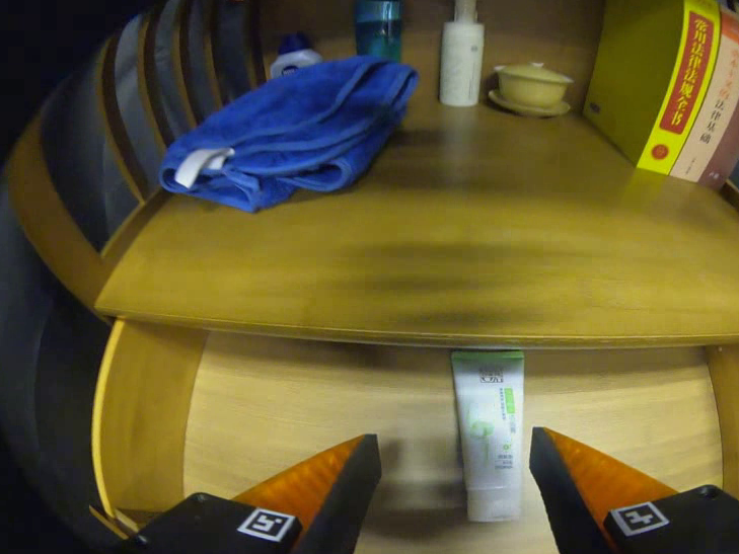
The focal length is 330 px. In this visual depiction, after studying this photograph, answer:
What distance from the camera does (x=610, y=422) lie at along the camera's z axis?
0.157m

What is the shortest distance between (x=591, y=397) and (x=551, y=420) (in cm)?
3.6

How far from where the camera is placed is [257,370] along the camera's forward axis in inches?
9.49

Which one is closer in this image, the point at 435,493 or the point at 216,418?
the point at 435,493

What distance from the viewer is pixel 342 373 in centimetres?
22.5

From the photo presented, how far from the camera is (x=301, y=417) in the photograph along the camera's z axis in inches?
8.25

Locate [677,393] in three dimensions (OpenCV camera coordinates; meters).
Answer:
(0.223, 0.096, 0.151)

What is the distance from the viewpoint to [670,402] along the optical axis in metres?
0.149

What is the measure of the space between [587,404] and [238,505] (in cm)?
21.4

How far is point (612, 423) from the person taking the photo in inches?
6.12

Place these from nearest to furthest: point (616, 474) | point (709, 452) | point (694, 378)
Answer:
1. point (616, 474)
2. point (709, 452)
3. point (694, 378)

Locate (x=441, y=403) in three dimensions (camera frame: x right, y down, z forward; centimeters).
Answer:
(4.4, 9.5, 19.8)

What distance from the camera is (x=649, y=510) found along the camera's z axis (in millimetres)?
38

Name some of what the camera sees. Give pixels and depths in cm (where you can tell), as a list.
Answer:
- small bottle (294,53)
- saucer (531,110): 24.4 cm
- teal cup (379,26)
- white pump bottle (461,50)
- countertop (456,267)
- crumpled blue towel (294,130)

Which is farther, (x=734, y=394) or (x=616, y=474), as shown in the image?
(x=734, y=394)

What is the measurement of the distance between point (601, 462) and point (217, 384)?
265 millimetres

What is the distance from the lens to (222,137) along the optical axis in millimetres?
199

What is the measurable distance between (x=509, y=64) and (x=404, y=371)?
372mm
